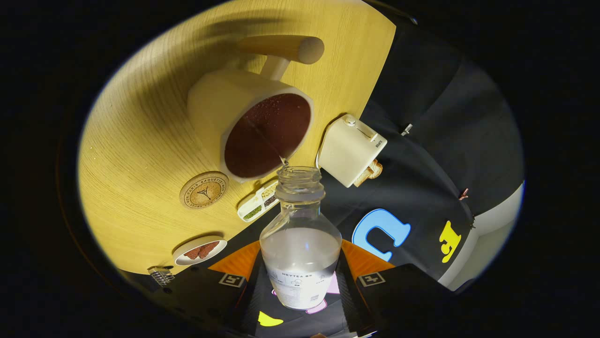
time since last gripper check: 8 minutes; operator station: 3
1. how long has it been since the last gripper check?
8 minutes
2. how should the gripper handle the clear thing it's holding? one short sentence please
keep it upright and grip it gently but firmly so it doesn't slip or spill.
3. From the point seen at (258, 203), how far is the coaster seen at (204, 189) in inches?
7.0
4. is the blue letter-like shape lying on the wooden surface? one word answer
no
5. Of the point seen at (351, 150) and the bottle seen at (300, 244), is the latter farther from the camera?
nope
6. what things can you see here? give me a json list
["clear bottle", "mug with dark red inside", "white boxy object", "round wooden coaster", "blue letter-like shape", "yellow shape", "wooden surface", "black cloth", "orange gripper fingers"]
